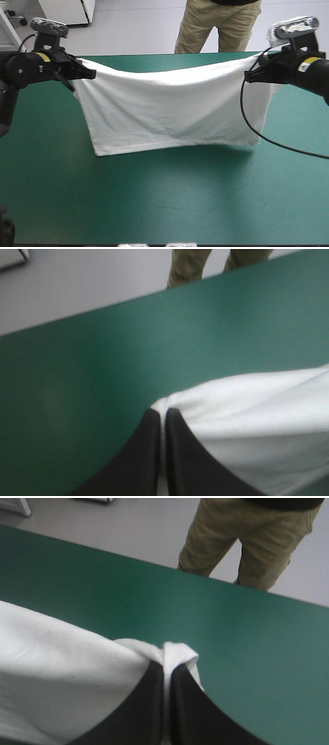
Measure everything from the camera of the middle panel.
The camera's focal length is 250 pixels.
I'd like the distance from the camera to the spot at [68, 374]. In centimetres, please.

about 50.8 cm

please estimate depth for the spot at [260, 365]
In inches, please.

about 18.8 in

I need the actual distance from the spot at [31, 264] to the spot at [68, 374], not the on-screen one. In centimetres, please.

about 155.1 cm

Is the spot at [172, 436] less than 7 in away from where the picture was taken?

yes

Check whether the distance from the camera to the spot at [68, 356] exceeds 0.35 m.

yes

